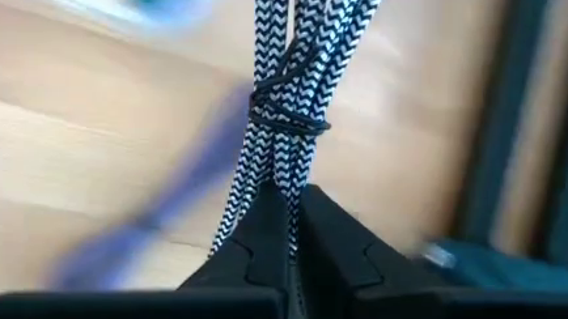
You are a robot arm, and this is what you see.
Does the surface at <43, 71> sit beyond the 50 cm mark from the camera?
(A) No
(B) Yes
A
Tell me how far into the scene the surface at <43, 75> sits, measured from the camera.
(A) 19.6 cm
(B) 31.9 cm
A
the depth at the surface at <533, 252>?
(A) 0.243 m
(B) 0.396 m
A
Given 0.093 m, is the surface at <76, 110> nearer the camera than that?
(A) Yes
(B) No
B
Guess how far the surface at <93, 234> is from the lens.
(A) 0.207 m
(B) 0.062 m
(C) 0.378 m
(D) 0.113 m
A
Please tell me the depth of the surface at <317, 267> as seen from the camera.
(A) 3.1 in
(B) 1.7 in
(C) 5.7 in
A
